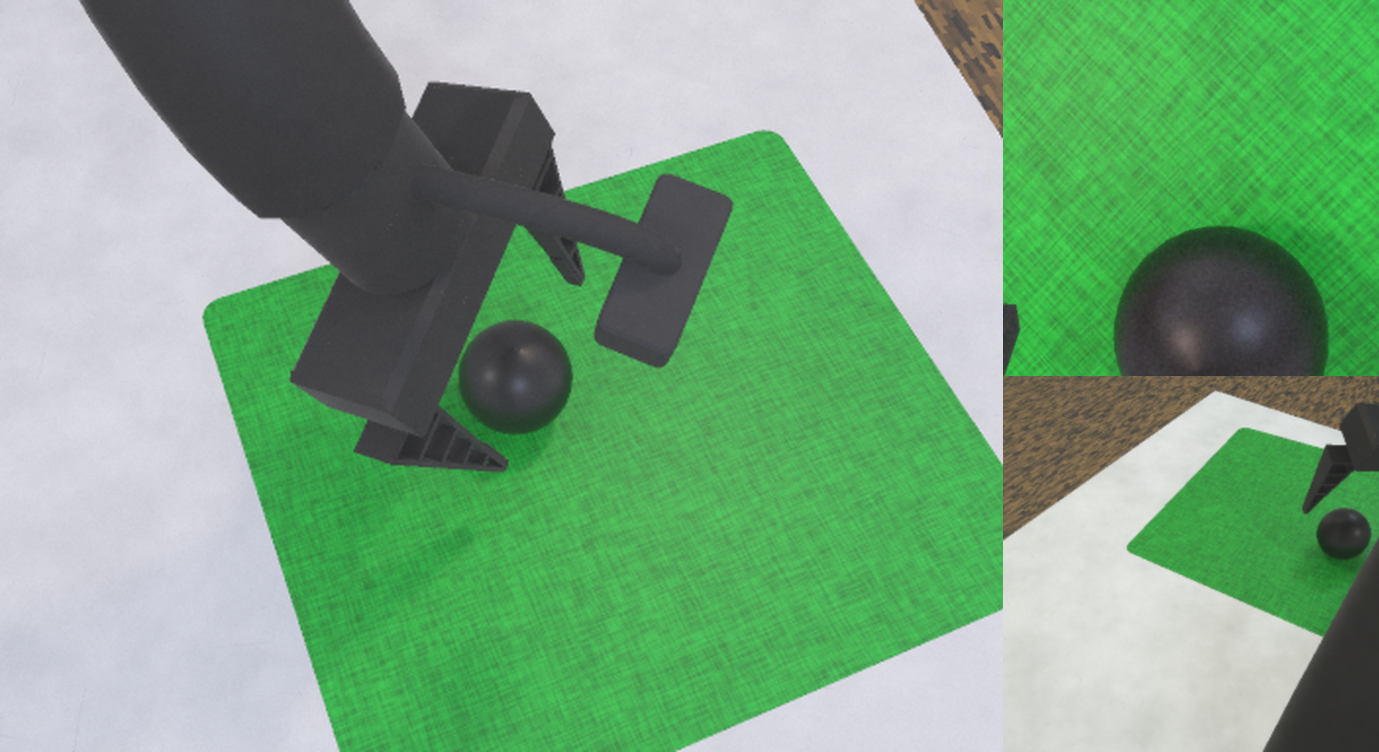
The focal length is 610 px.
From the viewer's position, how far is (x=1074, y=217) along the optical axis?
23.9 cm

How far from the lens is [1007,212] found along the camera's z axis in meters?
0.244

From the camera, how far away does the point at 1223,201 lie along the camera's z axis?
0.225m

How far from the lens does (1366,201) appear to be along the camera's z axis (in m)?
0.214

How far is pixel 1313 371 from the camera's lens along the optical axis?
175 mm

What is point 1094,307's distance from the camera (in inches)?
9.49

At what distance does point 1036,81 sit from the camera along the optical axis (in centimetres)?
23.6
